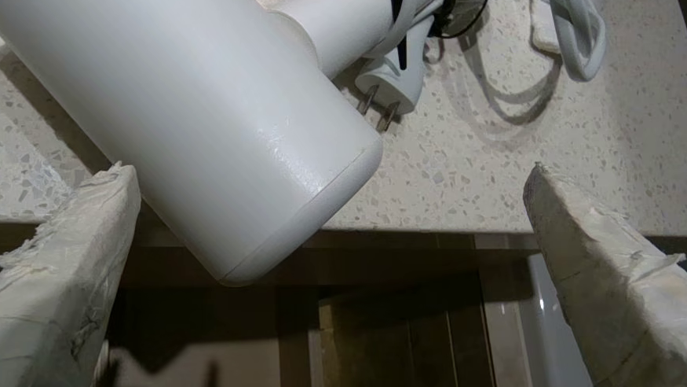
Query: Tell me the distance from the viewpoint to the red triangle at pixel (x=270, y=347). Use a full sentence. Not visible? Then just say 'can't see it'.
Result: can't see it
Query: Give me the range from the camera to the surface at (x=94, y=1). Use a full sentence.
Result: Seen from the camera, the surface at (x=94, y=1) lies at a depth of 12.9 cm.
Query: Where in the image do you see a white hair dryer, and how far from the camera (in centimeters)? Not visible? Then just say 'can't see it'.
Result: (x=166, y=85), 13.1 cm
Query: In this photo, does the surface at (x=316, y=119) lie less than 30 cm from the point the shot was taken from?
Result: Yes
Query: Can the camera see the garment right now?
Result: No
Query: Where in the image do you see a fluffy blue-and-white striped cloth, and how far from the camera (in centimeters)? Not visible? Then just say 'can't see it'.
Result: can't see it
